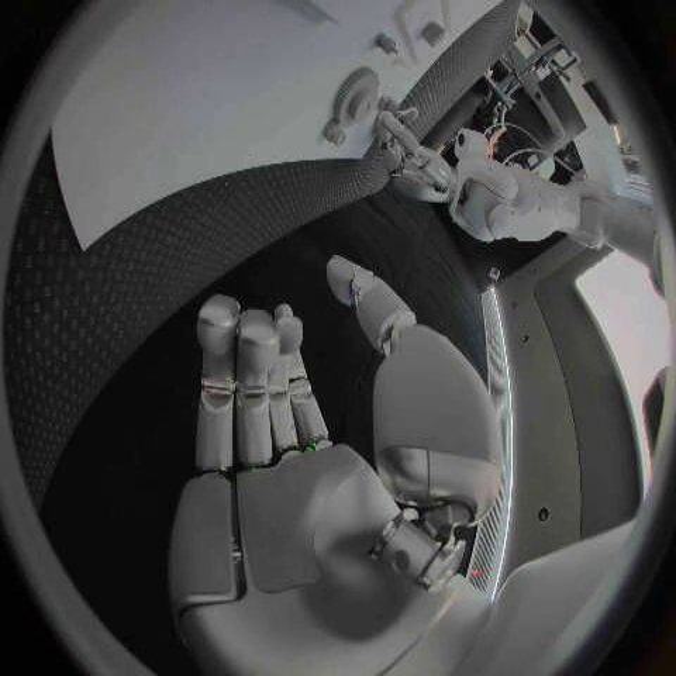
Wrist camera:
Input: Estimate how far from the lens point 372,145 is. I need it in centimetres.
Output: 28.0
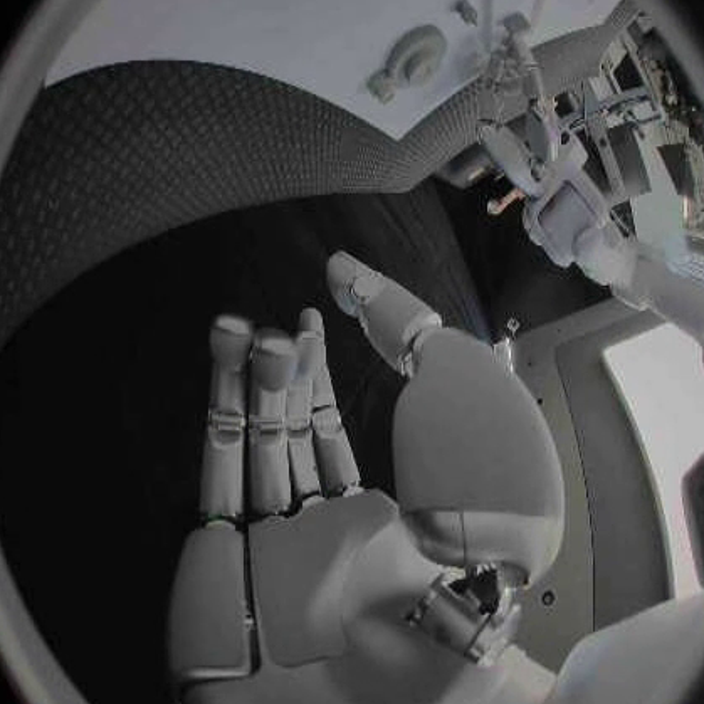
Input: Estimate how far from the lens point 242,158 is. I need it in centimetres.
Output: 15.9
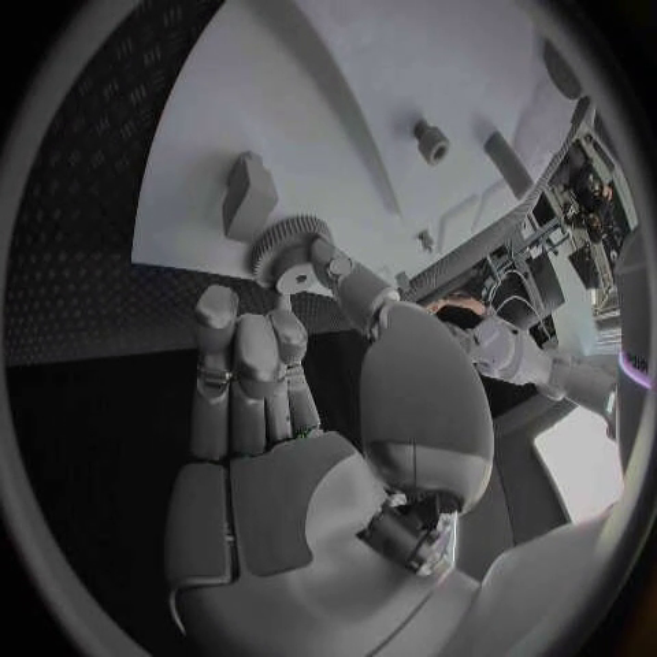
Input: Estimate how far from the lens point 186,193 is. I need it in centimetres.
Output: 6.1
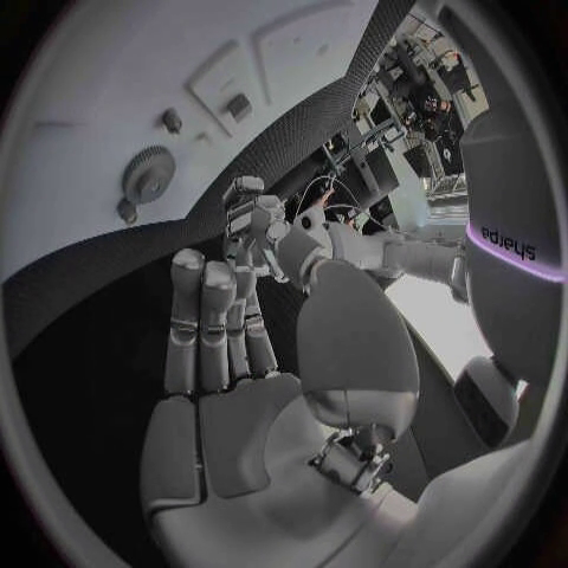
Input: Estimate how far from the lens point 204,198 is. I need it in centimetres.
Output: 28.7
